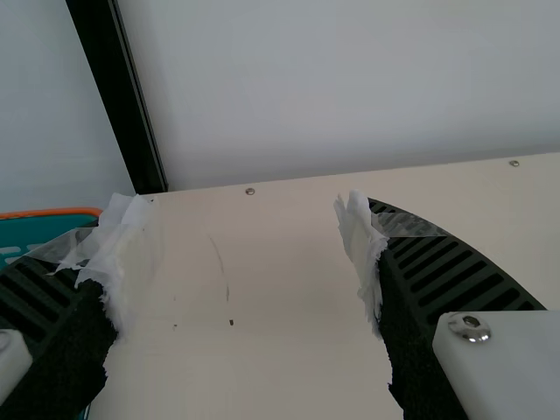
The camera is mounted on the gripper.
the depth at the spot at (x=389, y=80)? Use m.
Depth: 0.486 m.
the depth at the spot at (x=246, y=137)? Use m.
Depth: 0.514 m.
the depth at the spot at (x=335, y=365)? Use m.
Depth: 0.327 m.
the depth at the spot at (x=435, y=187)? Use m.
Depth: 0.508 m.
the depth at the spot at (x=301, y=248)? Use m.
Depth: 0.424 m.
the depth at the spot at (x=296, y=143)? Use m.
Depth: 0.531 m.
